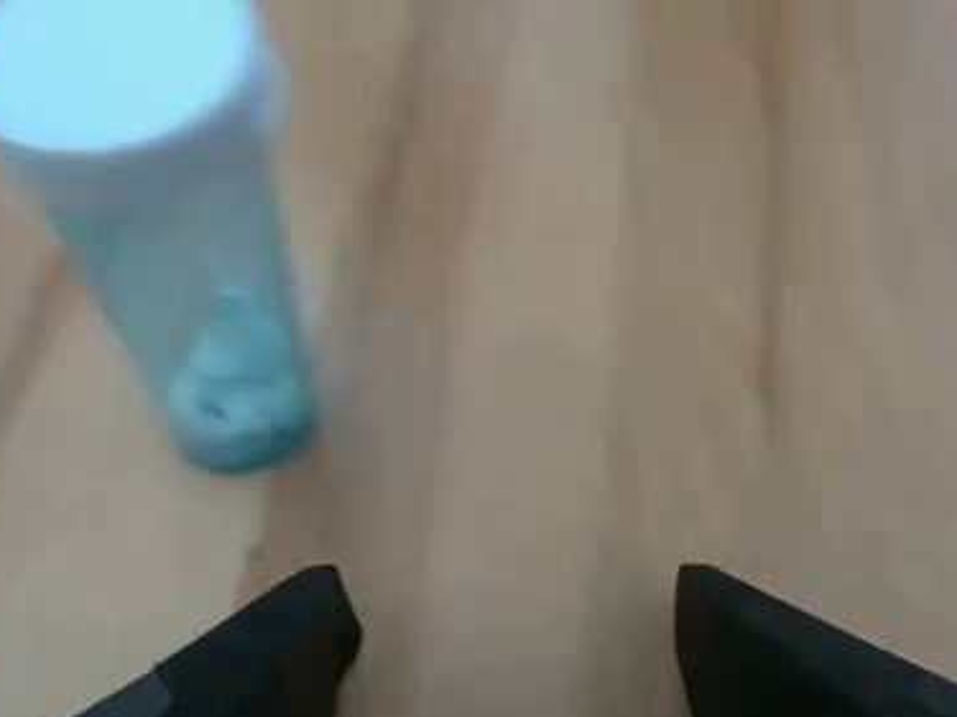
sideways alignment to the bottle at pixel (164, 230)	Left by 3.2 cm.
